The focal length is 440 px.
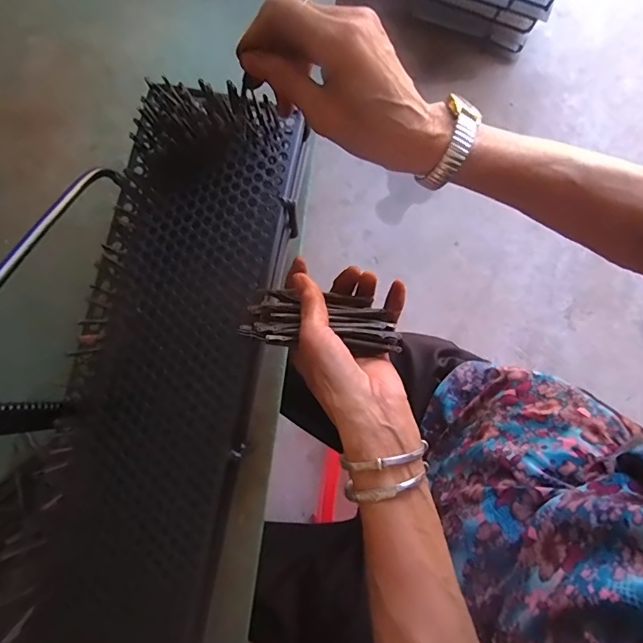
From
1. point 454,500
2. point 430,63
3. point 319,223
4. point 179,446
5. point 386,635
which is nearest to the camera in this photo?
point 386,635

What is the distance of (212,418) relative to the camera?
356 millimetres

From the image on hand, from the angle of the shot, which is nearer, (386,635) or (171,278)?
(386,635)

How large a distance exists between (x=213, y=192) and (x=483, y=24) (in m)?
1.107

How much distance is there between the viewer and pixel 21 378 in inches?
18.24

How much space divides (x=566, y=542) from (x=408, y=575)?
0.101 m

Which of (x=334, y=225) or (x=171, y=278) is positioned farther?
(x=334, y=225)

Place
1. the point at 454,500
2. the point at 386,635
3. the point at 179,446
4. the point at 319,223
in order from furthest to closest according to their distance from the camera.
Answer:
1. the point at 319,223
2. the point at 454,500
3. the point at 179,446
4. the point at 386,635

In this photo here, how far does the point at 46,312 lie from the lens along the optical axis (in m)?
0.470

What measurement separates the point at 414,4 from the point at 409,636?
1.349 meters

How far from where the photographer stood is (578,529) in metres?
0.274

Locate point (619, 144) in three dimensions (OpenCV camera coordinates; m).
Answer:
(0.838, -0.498, 1.243)

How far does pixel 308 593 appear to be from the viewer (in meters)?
0.466

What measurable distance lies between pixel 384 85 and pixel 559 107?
4.141 feet

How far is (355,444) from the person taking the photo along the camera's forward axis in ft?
0.950

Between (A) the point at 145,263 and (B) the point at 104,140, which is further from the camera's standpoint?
(B) the point at 104,140

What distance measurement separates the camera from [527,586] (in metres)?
0.290

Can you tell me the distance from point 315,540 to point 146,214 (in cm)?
38.6

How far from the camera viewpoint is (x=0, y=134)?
489mm

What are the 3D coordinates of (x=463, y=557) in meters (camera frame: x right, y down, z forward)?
(0.117, 0.194, 0.365)

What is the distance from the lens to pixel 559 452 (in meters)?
0.371

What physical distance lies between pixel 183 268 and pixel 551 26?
1457 millimetres

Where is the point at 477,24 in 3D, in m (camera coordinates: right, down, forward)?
(0.400, -0.763, 1.138)
